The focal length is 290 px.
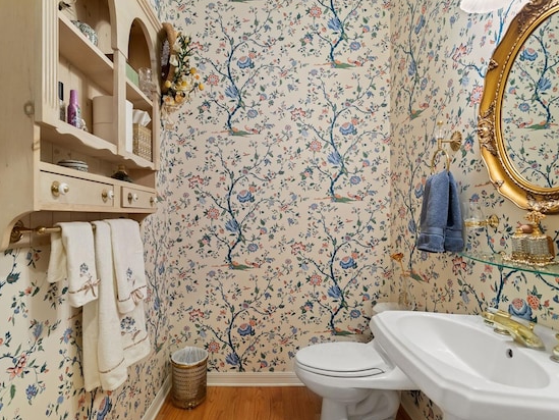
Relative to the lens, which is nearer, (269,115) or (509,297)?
(509,297)

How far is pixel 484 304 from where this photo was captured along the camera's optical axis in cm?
119

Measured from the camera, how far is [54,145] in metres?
0.91

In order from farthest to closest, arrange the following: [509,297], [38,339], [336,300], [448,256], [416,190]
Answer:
[336,300] → [416,190] → [448,256] → [509,297] → [38,339]

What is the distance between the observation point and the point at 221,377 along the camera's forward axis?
6.41 ft

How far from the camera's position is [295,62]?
1.99 m

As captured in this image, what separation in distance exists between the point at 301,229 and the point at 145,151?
43.6 inches

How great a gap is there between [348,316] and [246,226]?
3.04 ft

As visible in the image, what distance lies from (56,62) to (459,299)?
169 cm

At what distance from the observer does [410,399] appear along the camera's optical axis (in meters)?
1.71

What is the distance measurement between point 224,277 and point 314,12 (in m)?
1.92

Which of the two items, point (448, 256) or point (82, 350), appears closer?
point (82, 350)

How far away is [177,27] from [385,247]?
81.9 inches

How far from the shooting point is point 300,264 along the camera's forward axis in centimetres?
198

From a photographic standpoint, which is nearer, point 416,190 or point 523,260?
point 523,260

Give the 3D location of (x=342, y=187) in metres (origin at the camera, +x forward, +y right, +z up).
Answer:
(2.00, 0.43, 0.16)

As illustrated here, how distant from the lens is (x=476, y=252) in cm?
121

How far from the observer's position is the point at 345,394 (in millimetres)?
1366

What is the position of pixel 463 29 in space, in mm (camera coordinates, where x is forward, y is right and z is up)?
(1309, 826, 812)

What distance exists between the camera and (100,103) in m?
1.02

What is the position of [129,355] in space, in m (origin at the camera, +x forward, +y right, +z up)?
(1.07, -0.56, -0.54)

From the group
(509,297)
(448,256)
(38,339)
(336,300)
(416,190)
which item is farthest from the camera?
(336,300)

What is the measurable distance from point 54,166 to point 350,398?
150cm
